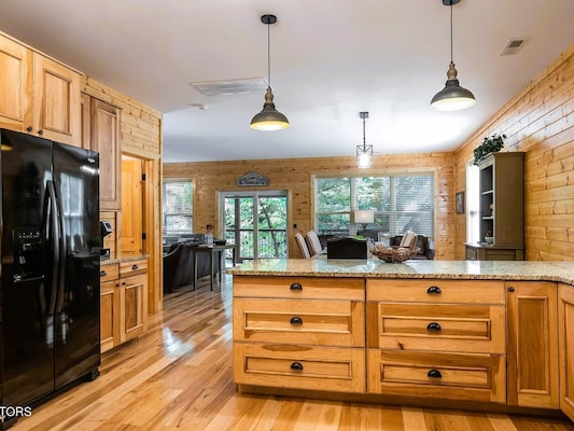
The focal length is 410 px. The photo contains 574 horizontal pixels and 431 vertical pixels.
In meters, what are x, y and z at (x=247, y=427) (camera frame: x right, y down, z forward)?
(-0.23, 1.19, 2.29)

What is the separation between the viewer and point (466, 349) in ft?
7.83

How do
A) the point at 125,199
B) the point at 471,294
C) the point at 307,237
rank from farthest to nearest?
the point at 307,237 > the point at 125,199 > the point at 471,294

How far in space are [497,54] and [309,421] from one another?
3.25 meters

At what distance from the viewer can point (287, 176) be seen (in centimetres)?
919

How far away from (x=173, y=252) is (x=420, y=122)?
164 inches

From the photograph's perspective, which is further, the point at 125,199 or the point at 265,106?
the point at 125,199

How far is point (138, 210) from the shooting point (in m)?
5.10

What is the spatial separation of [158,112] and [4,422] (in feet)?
12.6

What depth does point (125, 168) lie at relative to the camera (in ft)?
17.1

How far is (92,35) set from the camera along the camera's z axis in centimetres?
307

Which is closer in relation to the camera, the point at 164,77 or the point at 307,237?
the point at 164,77

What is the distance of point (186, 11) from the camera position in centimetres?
274

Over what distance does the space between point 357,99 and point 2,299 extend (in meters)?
3.89

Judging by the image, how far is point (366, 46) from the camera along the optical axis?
3.31 meters

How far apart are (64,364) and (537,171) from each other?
4.41 meters

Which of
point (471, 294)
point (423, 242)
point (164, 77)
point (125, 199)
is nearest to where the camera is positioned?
point (471, 294)

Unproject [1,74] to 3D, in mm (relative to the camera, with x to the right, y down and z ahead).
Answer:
(-1723, -848, 2438)

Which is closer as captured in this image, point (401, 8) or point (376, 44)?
point (401, 8)

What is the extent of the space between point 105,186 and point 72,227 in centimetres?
116

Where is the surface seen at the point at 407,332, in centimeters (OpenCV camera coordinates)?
(73, 71, 246)

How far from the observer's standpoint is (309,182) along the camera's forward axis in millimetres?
9058

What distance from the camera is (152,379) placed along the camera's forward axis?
297 cm
